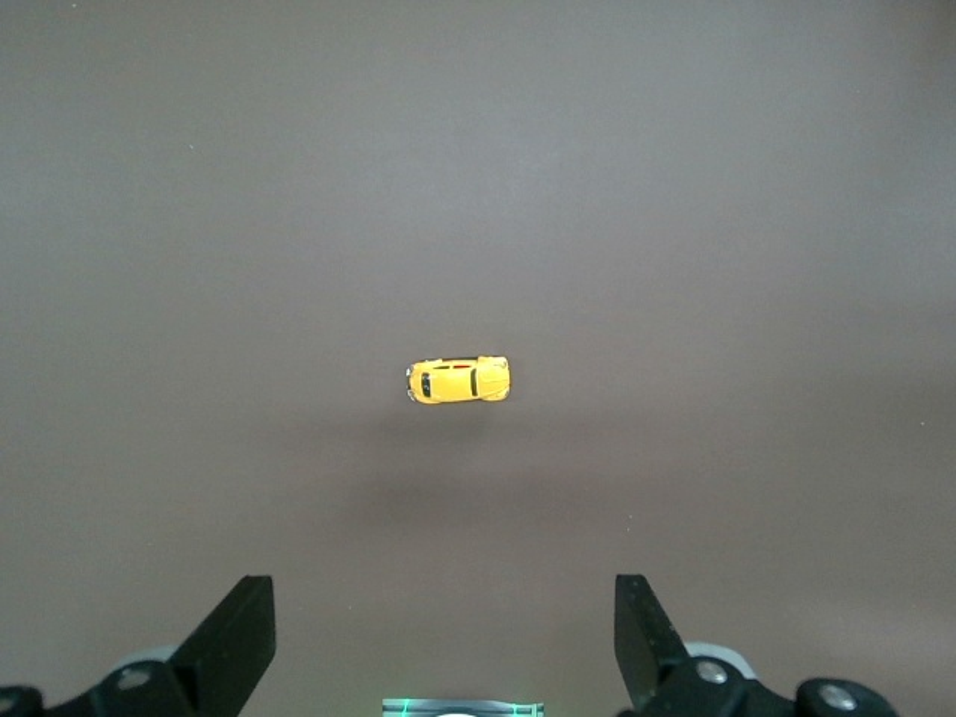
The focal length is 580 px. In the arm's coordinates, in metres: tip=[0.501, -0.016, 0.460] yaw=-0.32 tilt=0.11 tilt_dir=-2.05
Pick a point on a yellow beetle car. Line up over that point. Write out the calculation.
Yellow beetle car: pixel (475, 377)
Going straight down, the gripper lands at: (480, 339)
Offset right in the picture ≈ -0.004 m
Offset up in the picture ≈ -0.034 m
Picture right, in the arm's axes = (cos(yaw), sin(yaw)) = (cos(-0.32), sin(-0.32)) = (0.949, -0.315)
Picture up, in the arm's axes = (-sin(yaw), cos(yaw)) = (0.315, 0.949)
Move = offset right * picture right + offset up * picture up = -0.004 * (0.949, -0.315) + (-0.034) * (0.315, 0.949) = (-0.015, -0.031) m
New position = tip + move = (0.501, -0.016) + (-0.015, -0.031) = (0.486, -0.047) m
Distance to move = sqrt((-0.015)^2 + (-0.031)^2) = 0.034 m
Lined up before moving (within 0.02 m)? 0.034 >= 0.02, so no
